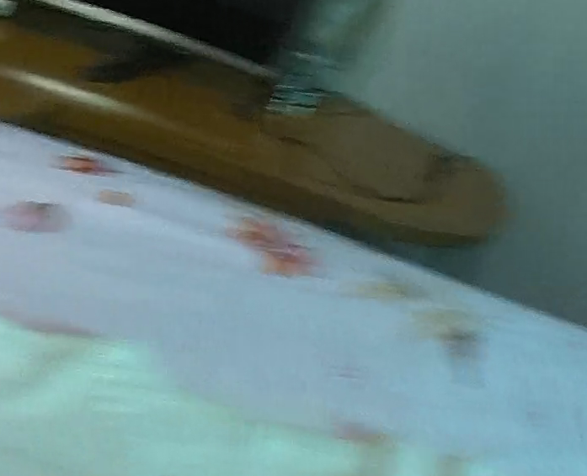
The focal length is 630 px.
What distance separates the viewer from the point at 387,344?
1.382 feet

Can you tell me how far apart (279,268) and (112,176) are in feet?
0.454

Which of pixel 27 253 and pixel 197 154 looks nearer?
pixel 27 253

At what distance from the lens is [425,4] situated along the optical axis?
3.568 ft

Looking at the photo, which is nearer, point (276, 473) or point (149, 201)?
point (276, 473)

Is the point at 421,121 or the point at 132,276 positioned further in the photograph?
the point at 421,121

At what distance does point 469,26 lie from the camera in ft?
3.647

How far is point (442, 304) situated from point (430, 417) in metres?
0.142

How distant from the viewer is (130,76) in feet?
2.758

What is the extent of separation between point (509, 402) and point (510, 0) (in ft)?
2.972

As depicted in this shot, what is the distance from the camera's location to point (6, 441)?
8.99 inches

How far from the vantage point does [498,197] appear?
3.810 feet

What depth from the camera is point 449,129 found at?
121.4cm

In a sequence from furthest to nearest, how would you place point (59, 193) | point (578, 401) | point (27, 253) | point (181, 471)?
point (578, 401)
point (59, 193)
point (27, 253)
point (181, 471)

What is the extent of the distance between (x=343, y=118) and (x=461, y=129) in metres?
0.269

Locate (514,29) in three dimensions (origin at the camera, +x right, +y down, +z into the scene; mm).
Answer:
(413, -413, 1114)

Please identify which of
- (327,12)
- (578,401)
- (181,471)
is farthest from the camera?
(327,12)

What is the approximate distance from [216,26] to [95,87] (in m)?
0.190

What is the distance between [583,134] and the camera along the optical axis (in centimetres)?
122.8

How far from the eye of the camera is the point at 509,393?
17.41 inches

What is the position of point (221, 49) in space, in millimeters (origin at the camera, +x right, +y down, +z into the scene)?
(-101, -269, 862)

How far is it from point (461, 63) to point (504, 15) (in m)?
0.128

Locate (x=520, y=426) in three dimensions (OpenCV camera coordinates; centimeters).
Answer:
(16.1, 13.1, 41.2)
